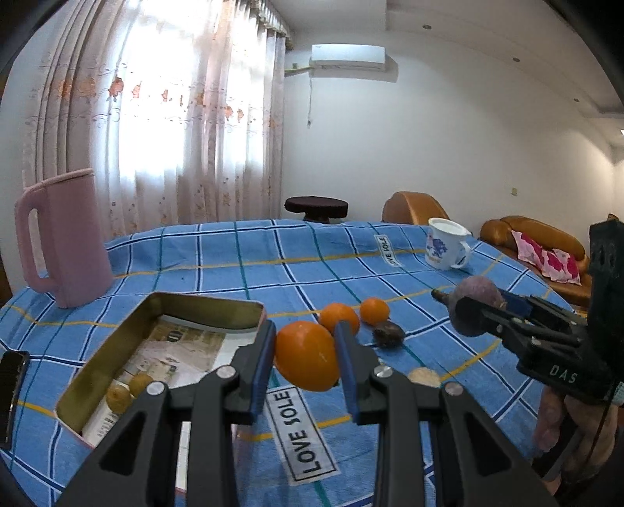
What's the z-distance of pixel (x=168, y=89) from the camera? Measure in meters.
Approximately 0.859 m.
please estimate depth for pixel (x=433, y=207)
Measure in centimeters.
I'd say 138.0 cm.
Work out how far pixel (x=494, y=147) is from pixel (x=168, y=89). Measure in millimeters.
Just about 3151 mm.
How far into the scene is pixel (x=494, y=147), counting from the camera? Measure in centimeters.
Pixel (x=494, y=147) sits about 186.4 cm away.
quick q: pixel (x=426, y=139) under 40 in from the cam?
no
